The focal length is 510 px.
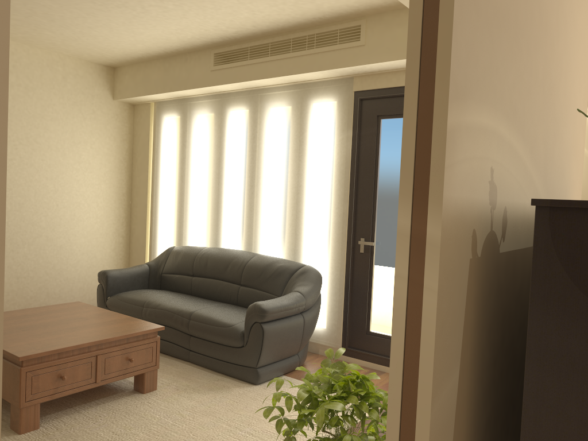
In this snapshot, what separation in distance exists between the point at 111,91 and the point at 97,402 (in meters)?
4.13

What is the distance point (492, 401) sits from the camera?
159 cm

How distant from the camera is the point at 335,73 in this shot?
4.52m

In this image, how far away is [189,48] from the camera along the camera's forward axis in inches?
211

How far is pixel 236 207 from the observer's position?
5480 millimetres

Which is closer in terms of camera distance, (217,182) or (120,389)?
(120,389)

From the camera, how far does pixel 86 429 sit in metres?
3.12

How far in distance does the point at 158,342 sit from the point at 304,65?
2.67 m

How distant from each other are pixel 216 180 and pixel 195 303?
1.56 meters

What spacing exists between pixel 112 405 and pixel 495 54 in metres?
3.24

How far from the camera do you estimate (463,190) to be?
4.16ft

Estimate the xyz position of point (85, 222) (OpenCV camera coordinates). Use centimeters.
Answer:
(-253, 2, 618)

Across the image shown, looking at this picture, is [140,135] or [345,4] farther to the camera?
[140,135]

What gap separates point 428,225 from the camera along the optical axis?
1.19 m

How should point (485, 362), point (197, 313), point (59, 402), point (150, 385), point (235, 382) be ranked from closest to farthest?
point (485, 362) < point (59, 402) < point (150, 385) < point (235, 382) < point (197, 313)

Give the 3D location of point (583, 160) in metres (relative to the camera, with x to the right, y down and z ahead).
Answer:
(1.53, -0.32, 2.70)

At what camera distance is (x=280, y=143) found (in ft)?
16.8

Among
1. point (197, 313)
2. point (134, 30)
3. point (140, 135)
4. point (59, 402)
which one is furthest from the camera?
point (140, 135)

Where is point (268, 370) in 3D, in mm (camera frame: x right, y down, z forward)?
(-203, 1185, 4036)

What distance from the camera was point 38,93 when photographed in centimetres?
564

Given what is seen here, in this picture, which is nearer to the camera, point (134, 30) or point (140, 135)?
point (134, 30)

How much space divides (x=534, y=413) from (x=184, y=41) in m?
4.79

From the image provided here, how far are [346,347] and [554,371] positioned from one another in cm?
352
